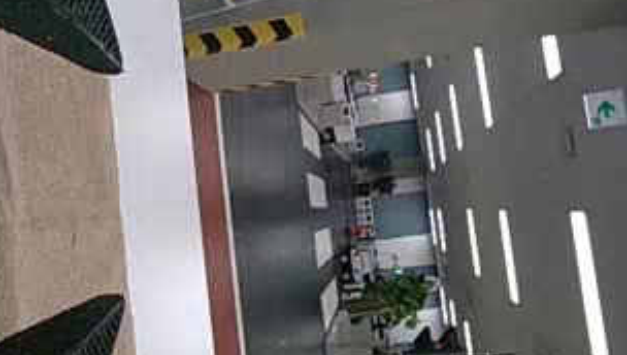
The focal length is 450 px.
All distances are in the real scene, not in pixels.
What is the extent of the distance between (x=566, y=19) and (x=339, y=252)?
744.2cm

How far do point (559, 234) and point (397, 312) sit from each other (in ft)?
16.797

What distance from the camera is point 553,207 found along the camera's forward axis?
4.436 meters

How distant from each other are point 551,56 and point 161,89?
4116 mm

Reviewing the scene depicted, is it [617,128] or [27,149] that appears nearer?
[27,149]

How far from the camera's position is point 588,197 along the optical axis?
3.634m

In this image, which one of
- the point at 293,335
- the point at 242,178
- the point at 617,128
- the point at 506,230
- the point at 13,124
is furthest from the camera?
the point at 506,230

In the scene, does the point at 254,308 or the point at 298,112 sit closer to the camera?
the point at 254,308

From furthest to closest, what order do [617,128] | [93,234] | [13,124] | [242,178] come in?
[242,178], [617,128], [93,234], [13,124]

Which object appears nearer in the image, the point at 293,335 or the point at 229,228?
the point at 229,228

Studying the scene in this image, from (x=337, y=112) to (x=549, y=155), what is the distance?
5.032m

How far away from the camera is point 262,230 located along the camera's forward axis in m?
4.197

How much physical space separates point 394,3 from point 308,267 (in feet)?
14.681

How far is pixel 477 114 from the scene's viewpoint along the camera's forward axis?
7210mm

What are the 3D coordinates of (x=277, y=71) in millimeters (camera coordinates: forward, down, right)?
(2817, -667, -229)

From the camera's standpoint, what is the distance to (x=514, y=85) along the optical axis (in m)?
5.166

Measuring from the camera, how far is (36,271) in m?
0.321

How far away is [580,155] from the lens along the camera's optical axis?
3.709 meters

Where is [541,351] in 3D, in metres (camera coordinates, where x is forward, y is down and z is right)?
(5.191, 2.012, 2.624)

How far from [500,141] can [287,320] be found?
3676mm

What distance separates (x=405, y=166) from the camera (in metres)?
10.419

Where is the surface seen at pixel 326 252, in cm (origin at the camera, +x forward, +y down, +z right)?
(804.5, 135.2, 23.2)

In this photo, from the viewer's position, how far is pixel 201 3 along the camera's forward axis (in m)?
2.303
